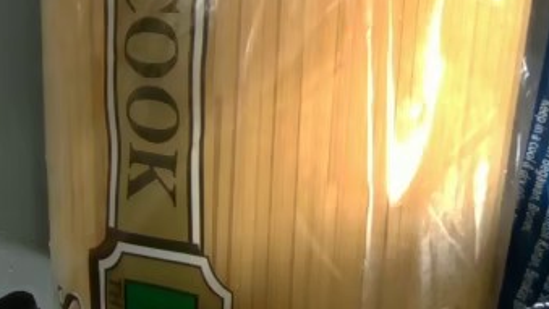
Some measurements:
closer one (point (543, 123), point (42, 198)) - Point (543, 123).
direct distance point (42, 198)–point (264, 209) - 6.1 cm.
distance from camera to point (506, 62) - 7.3 cm.
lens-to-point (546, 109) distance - 7.9 cm.
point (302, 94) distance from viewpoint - 6.9 cm.
